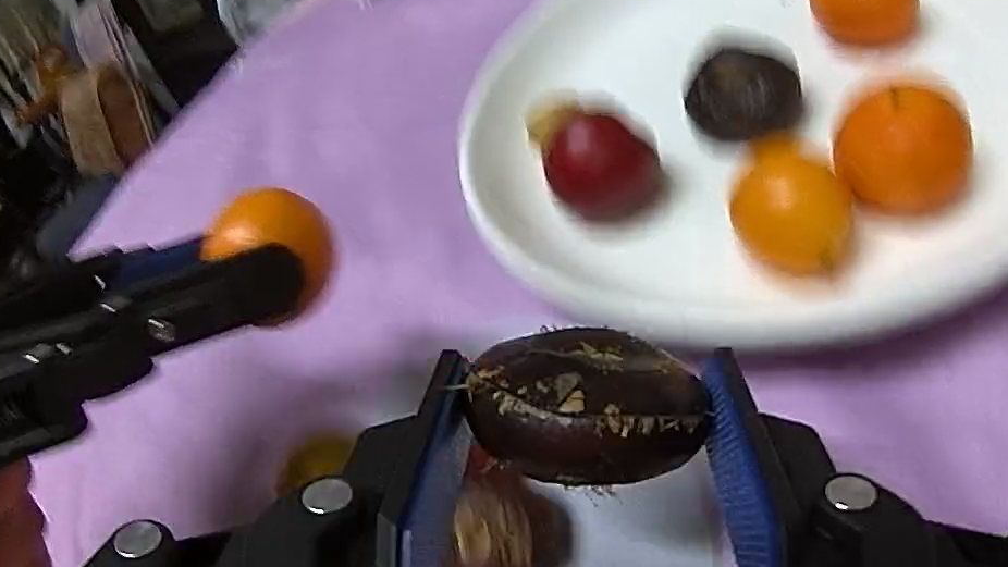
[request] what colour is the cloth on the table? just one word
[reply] purple
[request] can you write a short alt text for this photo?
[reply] a gripper holds a dark brown, flaky oval object near a plate of colourful round items.
[request] need width of the red tomato @ [602, 163]
Measure in meters. Return JSON.
[reply] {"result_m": 0.040}
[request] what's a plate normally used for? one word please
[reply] serving
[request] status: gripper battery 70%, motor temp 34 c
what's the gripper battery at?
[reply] it's at 70%
